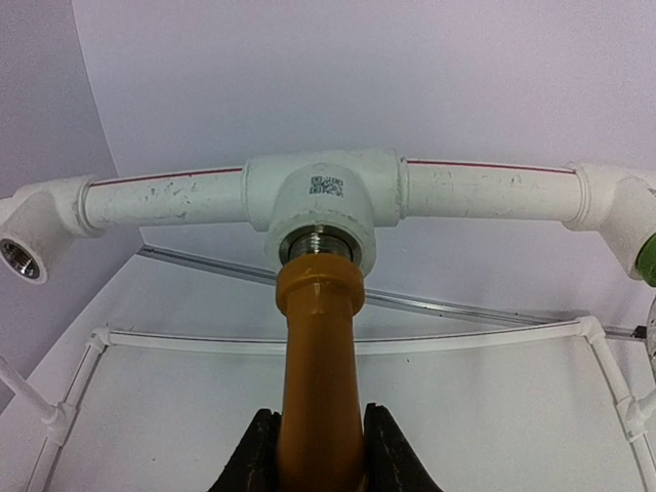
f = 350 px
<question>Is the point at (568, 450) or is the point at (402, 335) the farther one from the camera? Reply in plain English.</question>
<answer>Ranking the point at (568, 450) and the point at (402, 335) by depth, the farther comes out as the point at (402, 335).</answer>
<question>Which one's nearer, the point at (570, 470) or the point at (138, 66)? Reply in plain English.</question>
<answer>From the camera's viewpoint, the closer of the point at (570, 470) and the point at (138, 66) is the point at (570, 470).</answer>
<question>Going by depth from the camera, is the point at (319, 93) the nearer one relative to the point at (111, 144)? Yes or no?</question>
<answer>yes</answer>
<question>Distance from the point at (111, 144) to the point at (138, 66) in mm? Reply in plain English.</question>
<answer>The segment joining the point at (138, 66) and the point at (111, 144) has a length of 217 mm.</answer>
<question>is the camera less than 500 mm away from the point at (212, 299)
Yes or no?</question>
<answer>no</answer>
